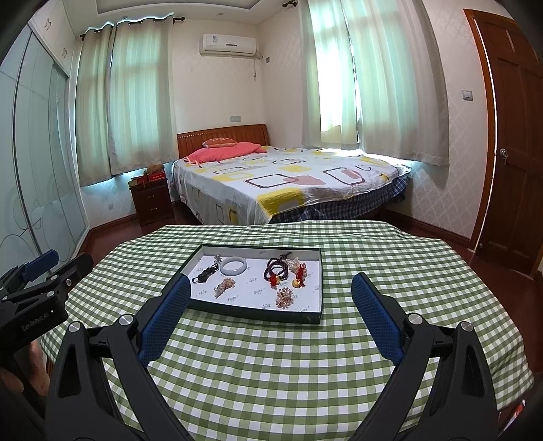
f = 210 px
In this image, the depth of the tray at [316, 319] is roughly 33 centimeters.
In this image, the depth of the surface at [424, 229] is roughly 150 centimeters.
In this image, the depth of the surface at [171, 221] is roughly 217 centimeters.
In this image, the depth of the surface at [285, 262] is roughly 51 centimeters.
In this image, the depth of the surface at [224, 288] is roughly 44 centimeters.
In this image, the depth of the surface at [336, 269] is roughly 48 centimeters.
